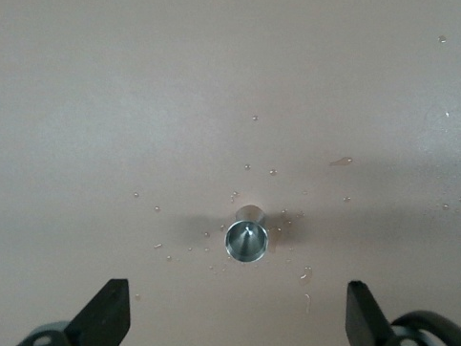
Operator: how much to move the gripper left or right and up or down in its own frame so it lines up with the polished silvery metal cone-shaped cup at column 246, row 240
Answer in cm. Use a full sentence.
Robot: The gripper should go 0.7 cm to the left and 4.9 cm down.
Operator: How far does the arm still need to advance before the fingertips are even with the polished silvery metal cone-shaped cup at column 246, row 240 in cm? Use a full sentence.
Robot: The axial distance from the jaws to the polished silvery metal cone-shaped cup at column 246, row 240 is 24.9 cm.
